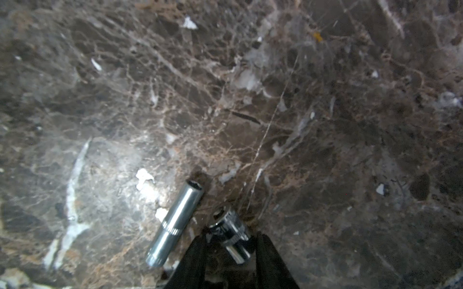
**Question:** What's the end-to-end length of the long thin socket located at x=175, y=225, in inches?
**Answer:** 2.0

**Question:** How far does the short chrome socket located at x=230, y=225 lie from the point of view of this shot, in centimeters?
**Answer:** 9.0

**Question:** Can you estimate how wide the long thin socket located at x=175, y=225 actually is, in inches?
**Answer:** 0.5

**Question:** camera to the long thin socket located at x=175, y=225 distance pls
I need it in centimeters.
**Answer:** 8.7

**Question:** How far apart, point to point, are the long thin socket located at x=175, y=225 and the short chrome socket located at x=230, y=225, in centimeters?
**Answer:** 2.9

